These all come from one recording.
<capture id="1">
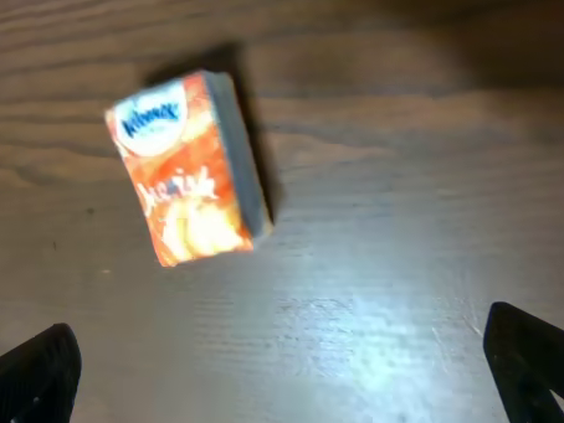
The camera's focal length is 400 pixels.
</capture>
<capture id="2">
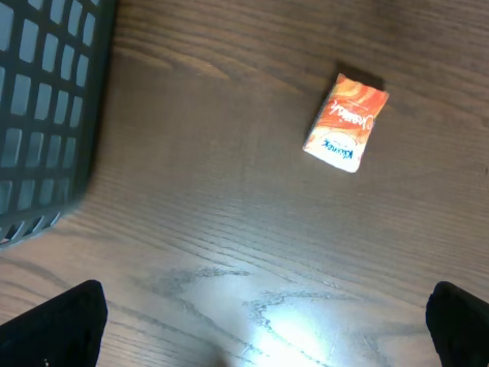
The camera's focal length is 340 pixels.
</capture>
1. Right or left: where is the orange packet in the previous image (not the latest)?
left
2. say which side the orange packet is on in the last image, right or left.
right
